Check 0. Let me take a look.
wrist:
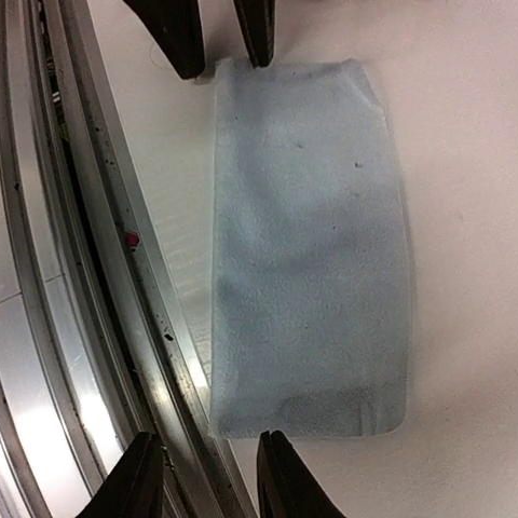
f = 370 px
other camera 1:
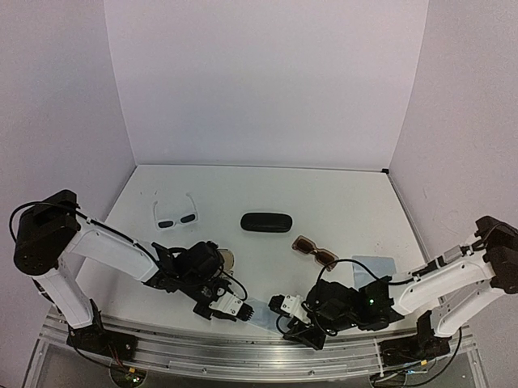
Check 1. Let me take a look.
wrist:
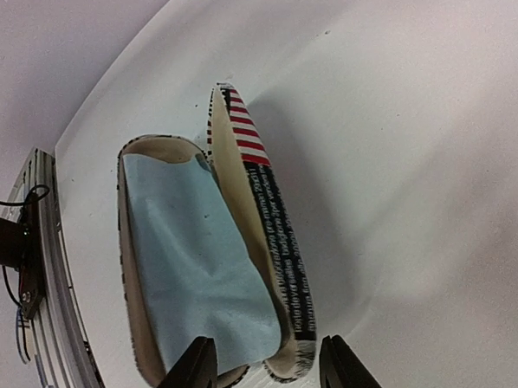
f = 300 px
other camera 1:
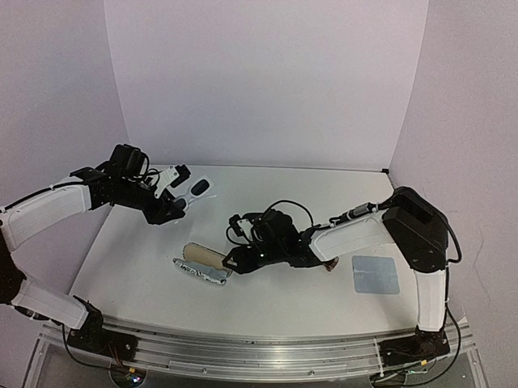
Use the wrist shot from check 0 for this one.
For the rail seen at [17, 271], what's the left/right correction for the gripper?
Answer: left 2.7 inches
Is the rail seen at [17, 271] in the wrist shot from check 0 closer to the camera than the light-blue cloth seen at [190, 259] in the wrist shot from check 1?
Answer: yes
